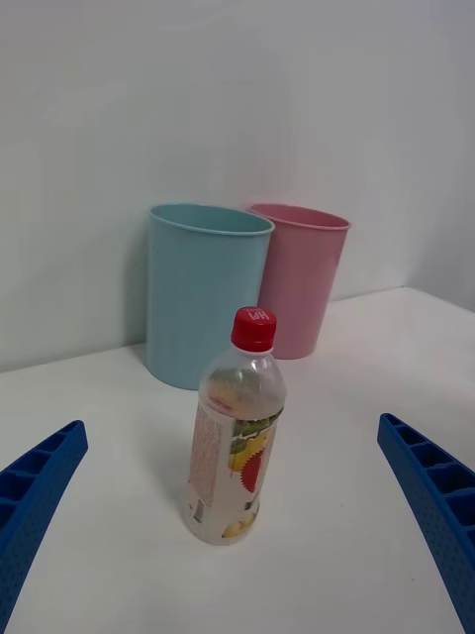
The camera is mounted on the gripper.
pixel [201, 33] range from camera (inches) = 19.2
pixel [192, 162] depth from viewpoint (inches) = 21.8
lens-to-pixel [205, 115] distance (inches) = 21.1
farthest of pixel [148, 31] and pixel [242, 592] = pixel [148, 31]
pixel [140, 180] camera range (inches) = 20.5
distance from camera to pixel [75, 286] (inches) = 20.9
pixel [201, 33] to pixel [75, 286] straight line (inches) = 14.4
